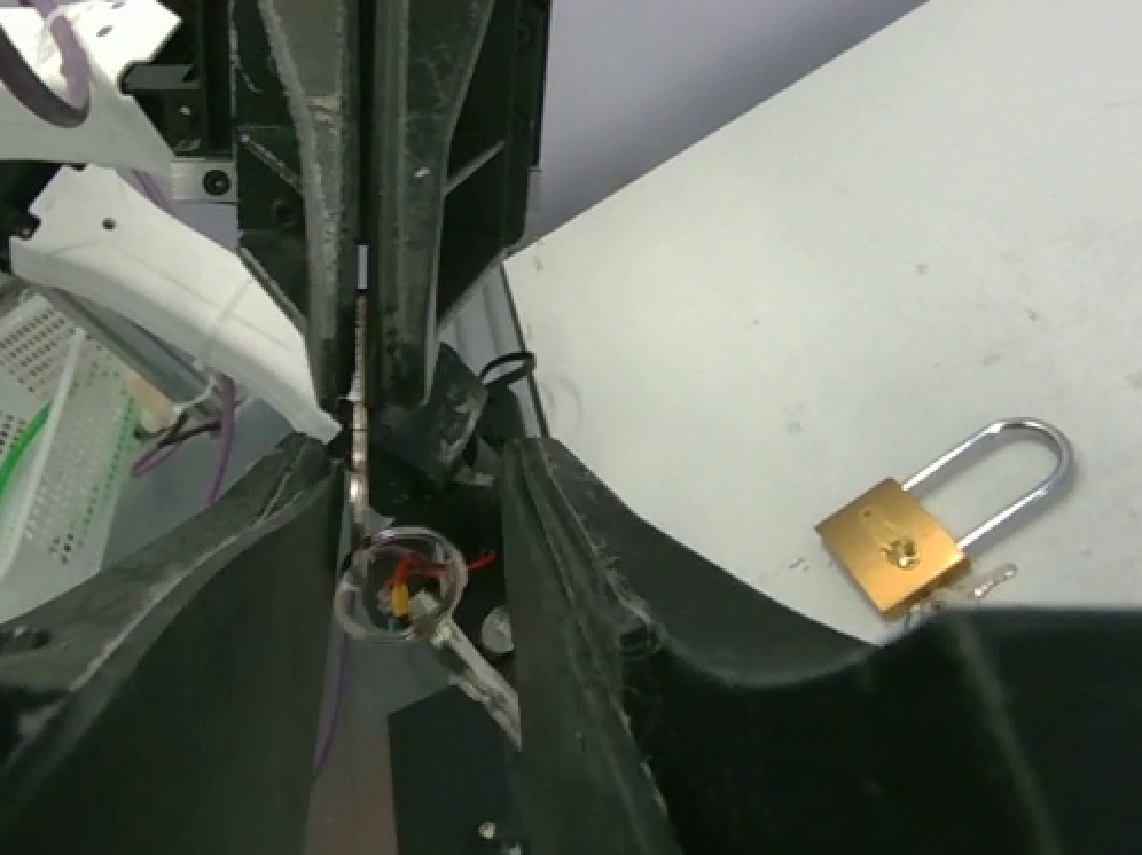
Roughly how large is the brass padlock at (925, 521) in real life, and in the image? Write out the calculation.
True size ≈ 11.8 cm
Endpoints: (851, 574), (1057, 429)
Size in the image = √((1057 − 851)² + (574 − 429)²) = 252 px
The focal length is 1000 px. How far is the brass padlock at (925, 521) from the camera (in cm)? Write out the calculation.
Depth = focal length × true size / size in the image = 1000 × 11.8 / 252 = 46.8 cm
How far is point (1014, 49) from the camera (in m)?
0.632
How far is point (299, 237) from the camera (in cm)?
20.1
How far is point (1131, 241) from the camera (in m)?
0.501
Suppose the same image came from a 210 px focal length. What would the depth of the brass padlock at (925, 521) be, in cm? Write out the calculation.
Depth = focal length × true size / size in the image = 210 × 11.8 / 252 = 9.8 cm
